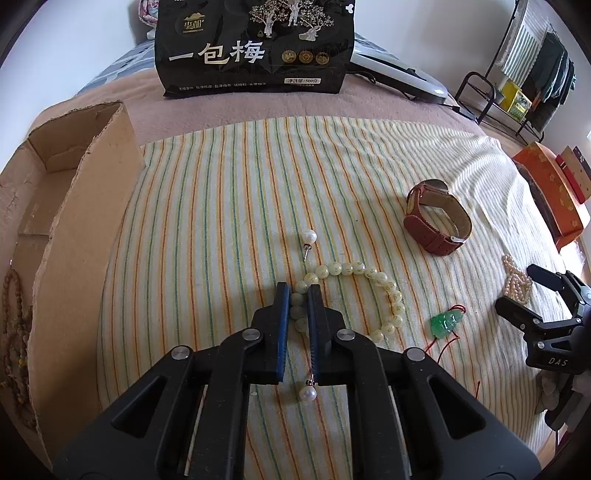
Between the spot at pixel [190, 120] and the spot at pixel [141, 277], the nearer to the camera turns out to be the spot at pixel [141, 277].
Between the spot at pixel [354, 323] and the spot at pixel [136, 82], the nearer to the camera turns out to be the spot at pixel [354, 323].
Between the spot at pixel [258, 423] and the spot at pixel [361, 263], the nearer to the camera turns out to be the spot at pixel [258, 423].
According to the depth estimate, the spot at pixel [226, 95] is 22.4 centimeters from the camera.
